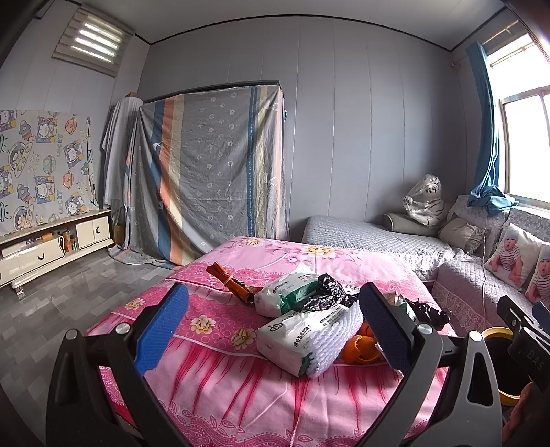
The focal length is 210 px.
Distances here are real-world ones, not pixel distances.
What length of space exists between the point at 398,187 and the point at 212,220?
5.992 feet

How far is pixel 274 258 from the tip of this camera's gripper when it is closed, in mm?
545

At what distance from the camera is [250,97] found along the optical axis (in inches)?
57.36

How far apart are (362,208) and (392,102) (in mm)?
1213

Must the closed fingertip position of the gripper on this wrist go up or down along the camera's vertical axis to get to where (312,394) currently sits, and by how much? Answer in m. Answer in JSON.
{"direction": "down", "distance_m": 0.185}

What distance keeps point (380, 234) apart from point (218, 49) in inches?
106.09

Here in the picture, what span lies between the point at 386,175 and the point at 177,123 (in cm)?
205.5

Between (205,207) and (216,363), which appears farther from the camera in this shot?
(205,207)

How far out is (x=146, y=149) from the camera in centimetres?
165.5

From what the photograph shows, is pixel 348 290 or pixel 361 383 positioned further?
pixel 348 290

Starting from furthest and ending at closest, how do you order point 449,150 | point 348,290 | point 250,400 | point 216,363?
point 449,150
point 348,290
point 216,363
point 250,400

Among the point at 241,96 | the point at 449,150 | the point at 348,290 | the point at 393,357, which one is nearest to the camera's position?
the point at 393,357

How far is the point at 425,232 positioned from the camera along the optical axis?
1629mm

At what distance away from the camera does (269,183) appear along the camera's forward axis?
158.1cm

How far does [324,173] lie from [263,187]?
733 mm

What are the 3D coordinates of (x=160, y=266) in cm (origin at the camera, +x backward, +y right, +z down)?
(-169.7, -104.9, 39.1)

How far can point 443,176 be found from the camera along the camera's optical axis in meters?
1.761

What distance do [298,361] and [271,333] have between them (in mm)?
56

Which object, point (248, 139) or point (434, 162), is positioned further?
point (434, 162)

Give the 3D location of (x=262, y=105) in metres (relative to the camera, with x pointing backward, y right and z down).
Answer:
(-1.461, -0.101, -0.920)

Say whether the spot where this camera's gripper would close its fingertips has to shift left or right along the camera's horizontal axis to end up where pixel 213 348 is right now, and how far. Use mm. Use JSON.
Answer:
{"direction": "left", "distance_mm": 97}

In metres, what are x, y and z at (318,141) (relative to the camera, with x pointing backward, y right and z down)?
(-1.937, 0.422, -0.798)

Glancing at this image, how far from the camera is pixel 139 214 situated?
180.5 centimetres

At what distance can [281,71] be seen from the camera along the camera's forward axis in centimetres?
182.2

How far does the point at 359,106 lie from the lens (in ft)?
5.877

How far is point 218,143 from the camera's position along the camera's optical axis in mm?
1573

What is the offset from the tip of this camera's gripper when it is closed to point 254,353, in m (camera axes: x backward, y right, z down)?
(-0.149, -0.031, 0.165)
